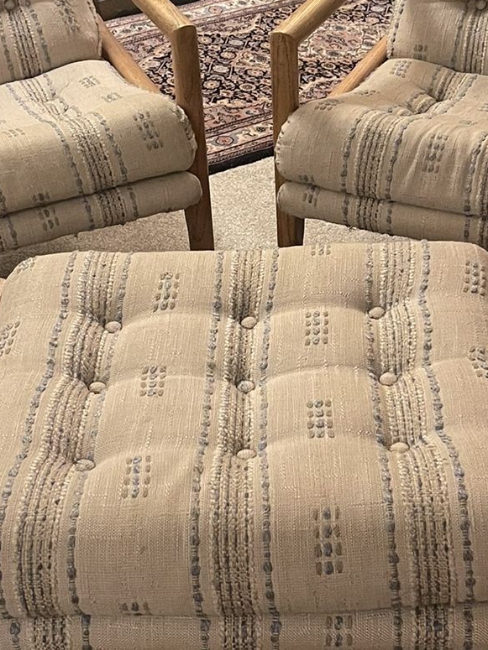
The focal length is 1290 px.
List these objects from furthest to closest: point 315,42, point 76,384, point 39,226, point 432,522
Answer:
1. point 315,42
2. point 39,226
3. point 76,384
4. point 432,522

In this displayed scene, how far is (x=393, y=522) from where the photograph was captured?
4.31 feet

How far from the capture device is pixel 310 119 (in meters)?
2.08

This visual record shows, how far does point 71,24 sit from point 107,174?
478 millimetres

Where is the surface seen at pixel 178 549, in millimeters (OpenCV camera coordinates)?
(-67, 229, 1323)

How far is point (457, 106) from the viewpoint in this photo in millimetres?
2165

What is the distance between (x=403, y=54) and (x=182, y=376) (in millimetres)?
1055

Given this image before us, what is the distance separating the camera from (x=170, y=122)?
6.93 ft

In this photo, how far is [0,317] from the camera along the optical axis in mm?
1690

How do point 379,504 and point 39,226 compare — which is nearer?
point 379,504

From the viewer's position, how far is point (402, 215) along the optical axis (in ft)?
6.72

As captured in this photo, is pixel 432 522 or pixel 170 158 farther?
pixel 170 158

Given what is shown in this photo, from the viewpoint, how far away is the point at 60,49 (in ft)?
7.92

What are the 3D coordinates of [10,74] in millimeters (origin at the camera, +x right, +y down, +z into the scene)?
(-433, -466, 2391)

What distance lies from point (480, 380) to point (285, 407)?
23cm

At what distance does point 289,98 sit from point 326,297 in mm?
645

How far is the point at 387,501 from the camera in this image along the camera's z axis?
1324mm

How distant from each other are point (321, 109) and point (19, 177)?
0.50 meters

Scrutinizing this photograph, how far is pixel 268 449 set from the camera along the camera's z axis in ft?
4.63

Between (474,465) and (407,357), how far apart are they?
0.24 meters

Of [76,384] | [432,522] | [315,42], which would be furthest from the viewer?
[315,42]

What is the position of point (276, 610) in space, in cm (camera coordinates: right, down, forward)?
(3, 30, 134)

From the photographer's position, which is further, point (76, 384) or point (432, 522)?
point (76, 384)
